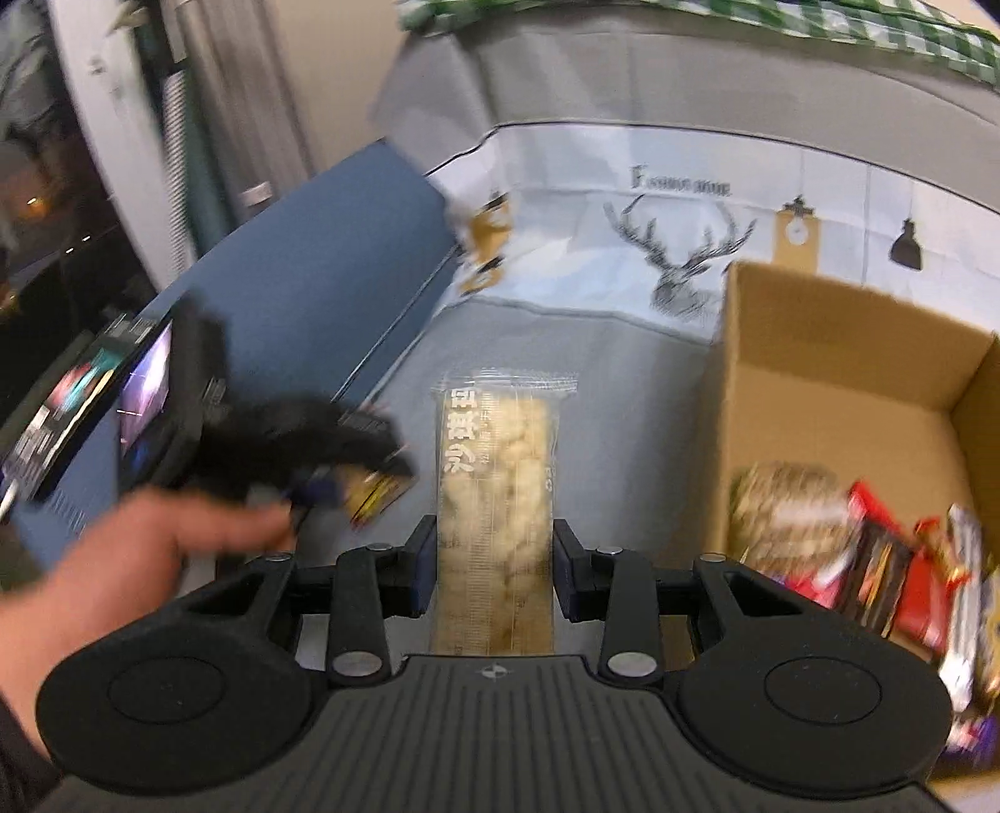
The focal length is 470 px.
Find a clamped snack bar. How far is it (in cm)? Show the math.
Pixel: (497, 494)
Endpoints: (436, 512), (552, 517)
Apparent size = √((552 - 436)² + (517 - 512)²) = 116 px
Real size ≈ 3.5 cm
Distance = focal length · real size / apparent size = 470 · 3.5 / 116 = 14.2 cm
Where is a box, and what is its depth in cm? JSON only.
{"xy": [832, 351], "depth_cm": 32.4}
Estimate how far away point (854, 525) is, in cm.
22.6
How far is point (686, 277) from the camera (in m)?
0.512
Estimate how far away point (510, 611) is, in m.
0.122
